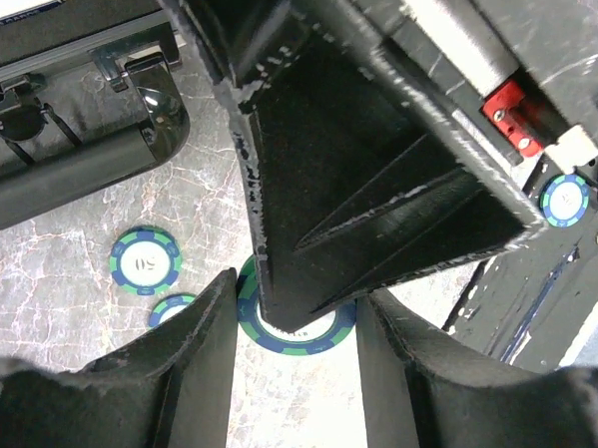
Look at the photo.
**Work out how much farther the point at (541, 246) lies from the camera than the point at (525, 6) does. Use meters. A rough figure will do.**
0.26 m

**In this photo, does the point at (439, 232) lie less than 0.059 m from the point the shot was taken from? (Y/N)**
N

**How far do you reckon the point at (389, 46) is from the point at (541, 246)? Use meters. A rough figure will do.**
0.31 m

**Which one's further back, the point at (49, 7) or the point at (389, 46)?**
the point at (49, 7)

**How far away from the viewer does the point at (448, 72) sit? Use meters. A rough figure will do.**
0.07 m

